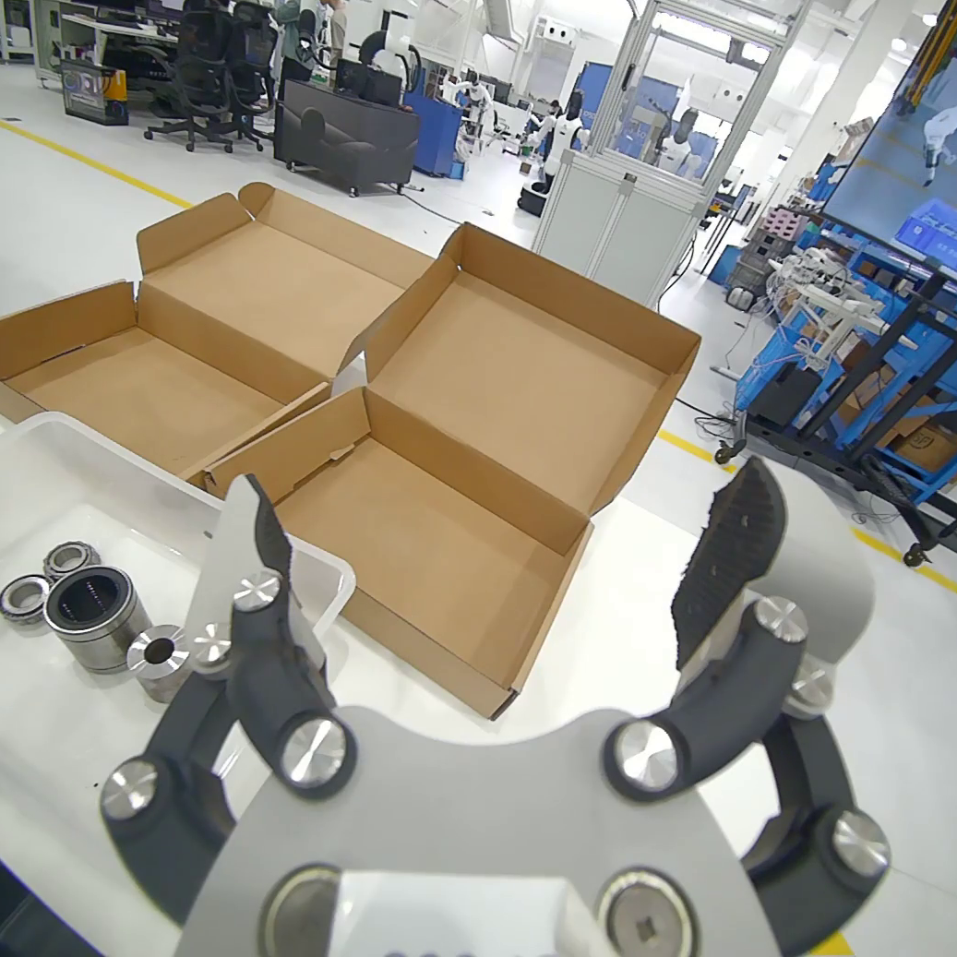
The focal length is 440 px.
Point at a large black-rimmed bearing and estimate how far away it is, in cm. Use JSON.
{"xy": [94, 610], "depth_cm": 30.0}
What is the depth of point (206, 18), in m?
2.707
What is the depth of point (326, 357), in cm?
53.8
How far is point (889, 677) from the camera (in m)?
1.332
